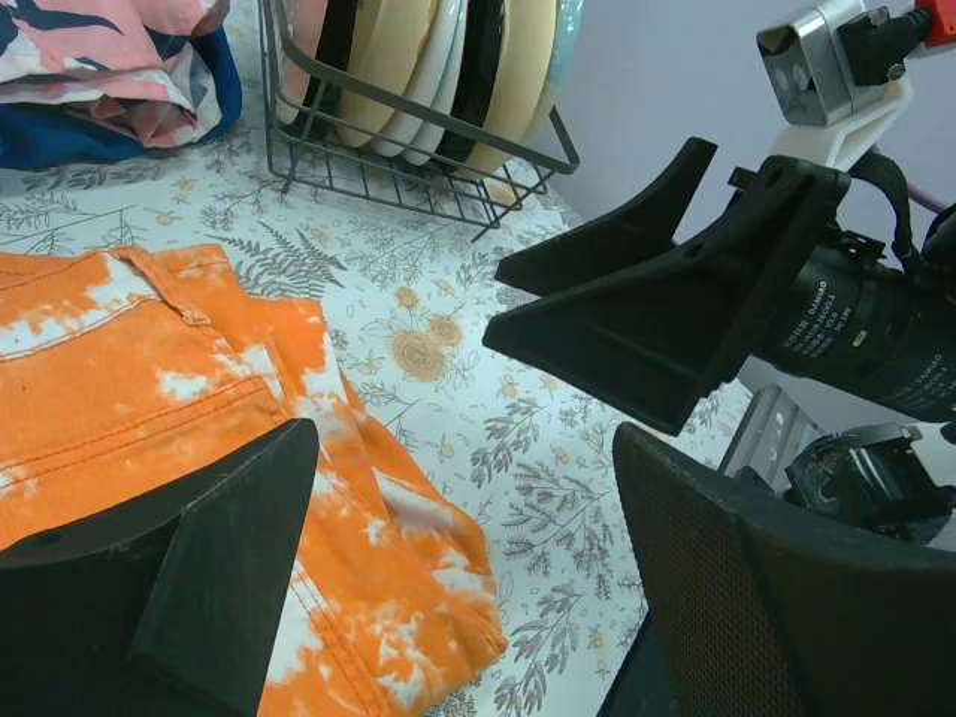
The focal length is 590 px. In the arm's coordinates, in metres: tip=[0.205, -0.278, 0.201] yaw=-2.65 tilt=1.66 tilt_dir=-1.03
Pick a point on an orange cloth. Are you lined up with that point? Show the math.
Orange cloth: at (144, 366)
Going straight down, the gripper lands at: (256, 651)
Error right in the image ≈ -0.090 m
Error up in the image ≈ 0.095 m
Image right, in the arm's axes = (cos(yaw), sin(yaw)) = (cos(-2.65), sin(-2.65)) = (-0.882, -0.472)
Image up, in the arm's axes = (-sin(yaw), cos(yaw)) = (0.472, -0.882)
Move = error right × image right + error up × image up = -0.090 × (-0.882, -0.472) + 0.095 × (0.472, -0.882) = (0.124, -0.041) m
Target = tip + move = (0.205, -0.278) + (0.124, -0.041) = (0.329, -0.319) m
Distance to move = √(0.124² + (-0.041)²) = 0.131 m
Lined up (within 0.02 m)? 0.131 ≥ 0.02, so no
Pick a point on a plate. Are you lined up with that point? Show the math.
Plate: at (390, 36)
Going straight down, the gripper lands at: (256, 651)
Error right in the image ≈ -0.043 m (measured in the arm's xy plane; from this camera angle, the point appears right of the landing spot)
Error up in the image ≈ 0.358 m
Image right, in the arm's axes = (cos(yaw), sin(yaw)) = (cos(-2.65), sin(-2.65)) = (-0.882, -0.472)
Image up, in the arm's axes = (-sin(yaw), cos(yaw)) = (0.472, -0.882)
Move = error right × image right + error up × image up = -0.043 × (-0.882, -0.472) + 0.358 × (0.472, -0.882) = (0.207, -0.295) m
Target = tip + move = (0.205, -0.278) + (0.207, -0.295) = (0.412, -0.573) m
Distance to move = √(0.207² + (-0.295)²) = 0.360 m
Lined up (within 0.02 m)? 0.360 ≥ 0.02, so no
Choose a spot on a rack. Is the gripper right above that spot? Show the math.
Rack: at (426, 182)
Going straight down, the gripper lands at: (256, 651)
Error right in the image ≈ 0.037 m
Error up in the image ≈ 0.384 m
Image right, in the arm's axes = (cos(yaw), sin(yaw)) = (cos(-2.65), sin(-2.65)) = (-0.882, -0.472)
Image up, in the arm's axes = (-sin(yaw), cos(yaw)) = (0.472, -0.882)
Move = error right × image right + error up × image up = 0.037 × (-0.882, -0.472) + 0.384 × (0.472, -0.882) = (0.149, -0.356) m
Target = tip + move = (0.205, -0.278) + (0.149, -0.356) = (0.354, -0.634) m
Distance to move = √(0.149² + (-0.356)²) = 0.386 m
Lined up (within 0.02 m)? 0.386 ≥ 0.02, so no
